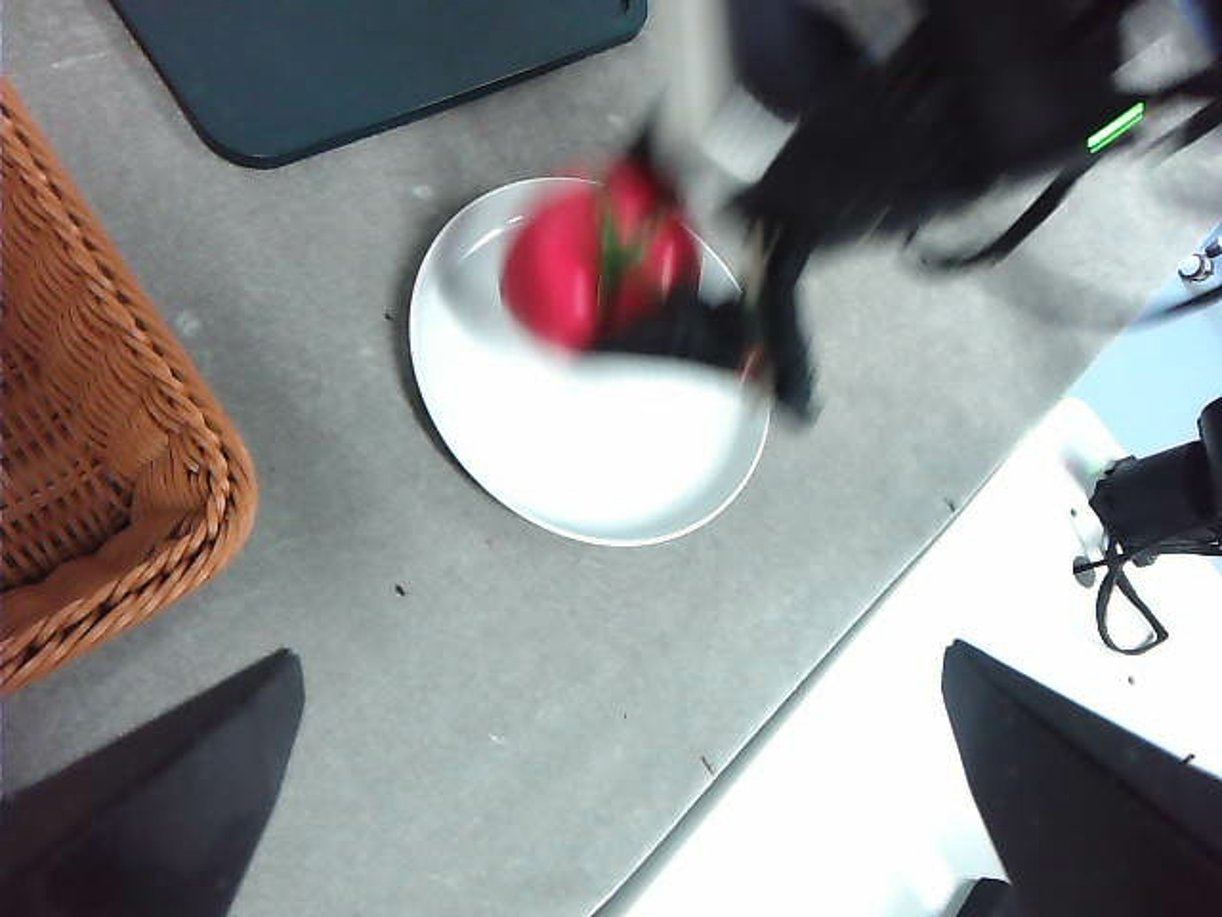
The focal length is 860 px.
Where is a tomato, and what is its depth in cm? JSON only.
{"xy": [596, 258], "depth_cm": 29.3}
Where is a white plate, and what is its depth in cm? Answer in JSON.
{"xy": [608, 449], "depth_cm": 41.5}
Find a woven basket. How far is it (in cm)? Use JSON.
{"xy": [128, 497], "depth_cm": 31.3}
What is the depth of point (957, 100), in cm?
23.6
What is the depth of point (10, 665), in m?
0.245
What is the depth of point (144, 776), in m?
0.088
